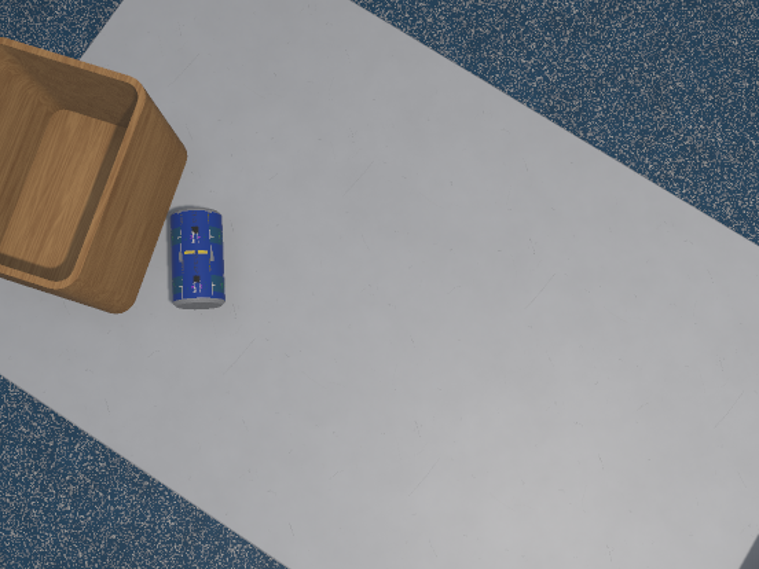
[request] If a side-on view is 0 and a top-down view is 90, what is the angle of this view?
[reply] Approximately 80°
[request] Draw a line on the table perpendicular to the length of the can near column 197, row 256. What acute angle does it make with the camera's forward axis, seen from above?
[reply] Approximately 86°
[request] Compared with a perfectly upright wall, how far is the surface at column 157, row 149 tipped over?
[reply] Approximately 0°
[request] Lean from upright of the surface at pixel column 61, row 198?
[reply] Approximately 90°
